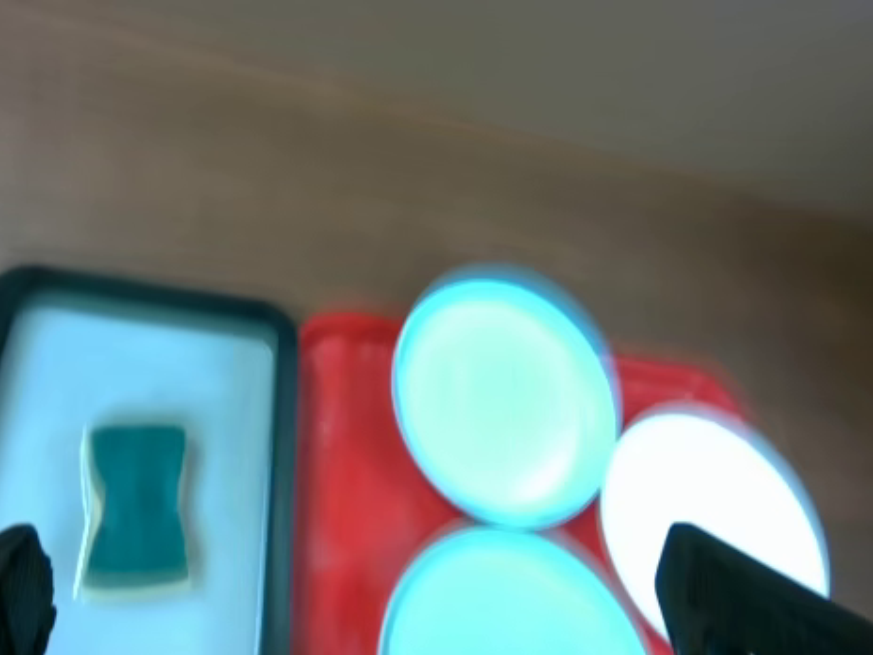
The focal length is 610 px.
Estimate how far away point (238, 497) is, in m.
0.372
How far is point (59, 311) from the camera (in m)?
0.391
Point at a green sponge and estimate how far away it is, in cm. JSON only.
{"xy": [134, 454], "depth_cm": 34.0}
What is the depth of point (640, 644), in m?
0.399
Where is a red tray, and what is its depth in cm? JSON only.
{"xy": [373, 511], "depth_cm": 39.7}
